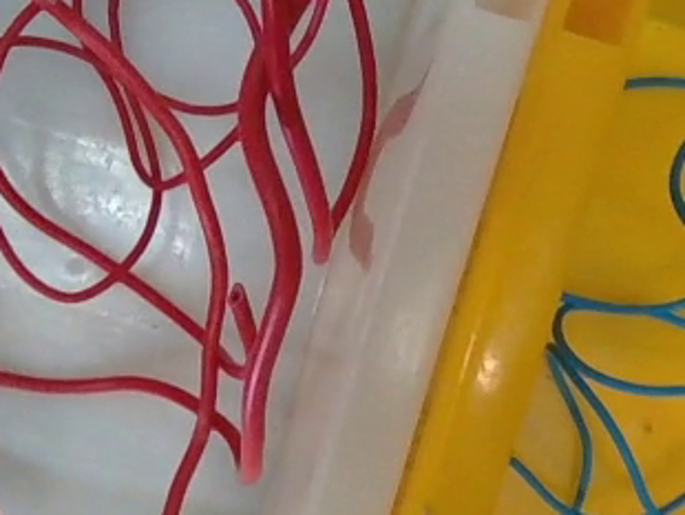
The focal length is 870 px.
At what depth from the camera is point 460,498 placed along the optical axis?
97 mm

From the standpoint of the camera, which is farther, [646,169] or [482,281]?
[646,169]

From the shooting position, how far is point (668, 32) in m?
0.17

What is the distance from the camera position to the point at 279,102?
94mm

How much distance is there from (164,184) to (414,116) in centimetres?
8.2

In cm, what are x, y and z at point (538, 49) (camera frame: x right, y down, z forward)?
(2.1, -2.2, 9.4)

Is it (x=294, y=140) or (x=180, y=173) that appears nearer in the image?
(x=294, y=140)

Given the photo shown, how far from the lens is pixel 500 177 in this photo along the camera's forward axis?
9.5 centimetres

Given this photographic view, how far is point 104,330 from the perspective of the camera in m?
0.17

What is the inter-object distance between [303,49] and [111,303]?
0.205 feet

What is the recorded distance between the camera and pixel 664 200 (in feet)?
0.56

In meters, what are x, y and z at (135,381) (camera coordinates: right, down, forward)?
(-0.041, 0.025, 0.171)

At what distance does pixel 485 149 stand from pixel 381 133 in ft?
0.09

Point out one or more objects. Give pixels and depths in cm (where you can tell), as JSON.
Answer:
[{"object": "red cable", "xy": [74, 244]}, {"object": "white tray", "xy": [390, 443], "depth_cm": 9.8}]

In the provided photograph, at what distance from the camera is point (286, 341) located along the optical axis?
0.570ft

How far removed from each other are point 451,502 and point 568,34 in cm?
5.3

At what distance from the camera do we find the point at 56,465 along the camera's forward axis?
0.576ft
